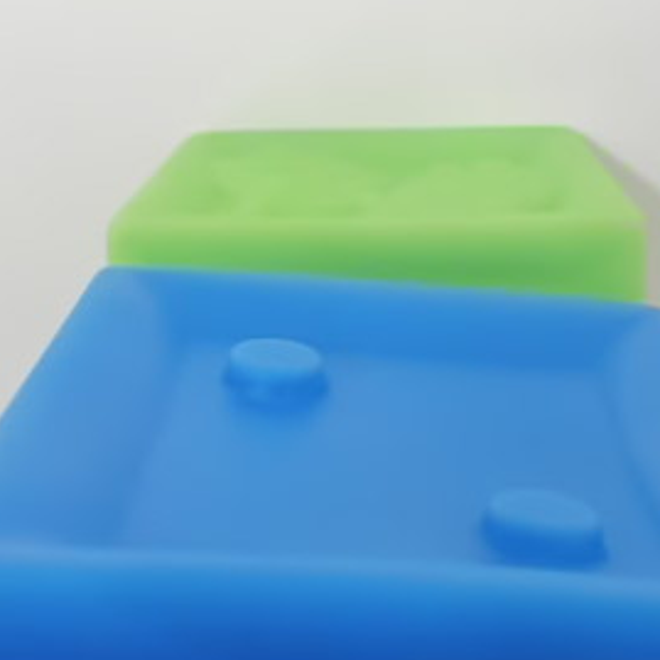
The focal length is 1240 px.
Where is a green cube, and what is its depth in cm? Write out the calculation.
Location: (462, 207)
Endpoints: (147, 182), (639, 217)
Apparent span = √((639 - 147)² + (217 - 182)²) = 493 px
True span ≈ 5.4 cm
Distance from the camera = focal length × true span / apparent span = 1240 × 5.4 / 493 = 13.6 cm
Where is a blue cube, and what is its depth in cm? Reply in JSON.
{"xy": [391, 631], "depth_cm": 6.7}
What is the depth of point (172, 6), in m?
0.160
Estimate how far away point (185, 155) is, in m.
0.155
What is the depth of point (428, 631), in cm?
6.7
